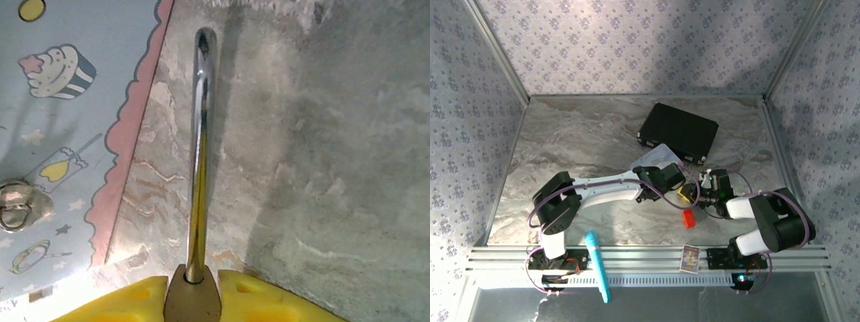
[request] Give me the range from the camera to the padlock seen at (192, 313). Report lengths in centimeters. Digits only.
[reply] 7.5
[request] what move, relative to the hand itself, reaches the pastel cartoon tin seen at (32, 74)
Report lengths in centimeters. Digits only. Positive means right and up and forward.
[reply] (-3.8, +5.3, +1.7)
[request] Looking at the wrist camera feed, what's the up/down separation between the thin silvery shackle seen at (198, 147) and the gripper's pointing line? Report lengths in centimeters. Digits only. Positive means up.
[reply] +3.8
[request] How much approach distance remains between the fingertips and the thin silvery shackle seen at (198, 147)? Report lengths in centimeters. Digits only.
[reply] 0.9
